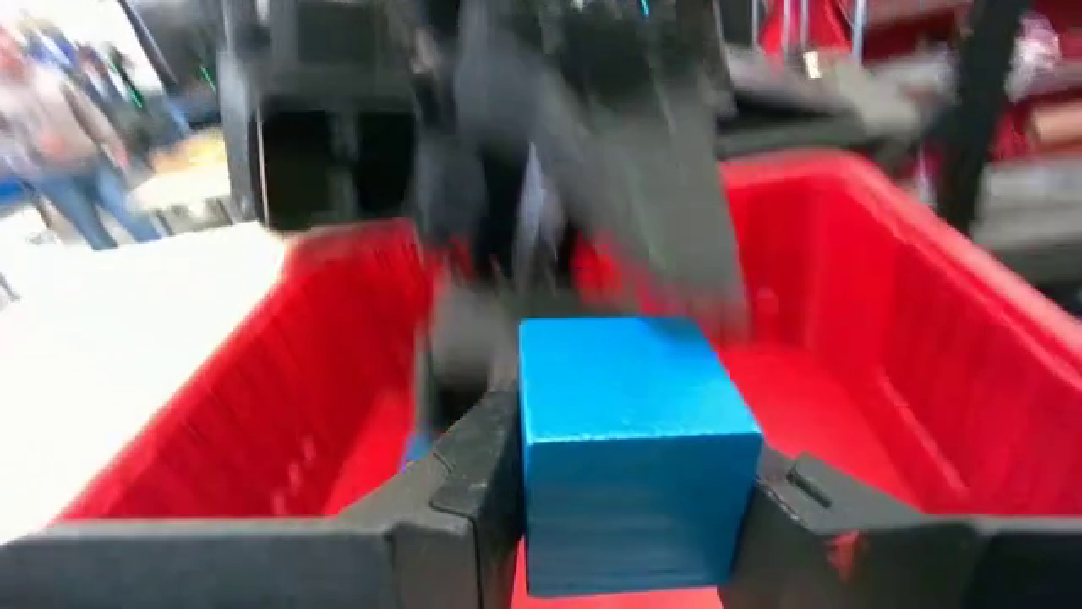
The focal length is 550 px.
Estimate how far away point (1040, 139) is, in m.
1.777
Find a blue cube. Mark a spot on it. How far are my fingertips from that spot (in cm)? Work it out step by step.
Where the fingertips would meet: pixel (596, 405), depth ≈ 11.0 cm
Blue cube: pixel (639, 428), depth ≈ 6.9 cm
Ahead = object depth − fingertip depth = 6.9 − 11.0 = -4.1 cm
Right of the fingertips ≈ 0.2 cm
Down from the fingertips ≈ -0.4 cm
Distance = √(ahead² + right² + down²) = √((-4.1)² + 0.2² + (-0.4)²) = 4.1 cm
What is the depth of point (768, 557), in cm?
6.6
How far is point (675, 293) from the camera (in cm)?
8.8
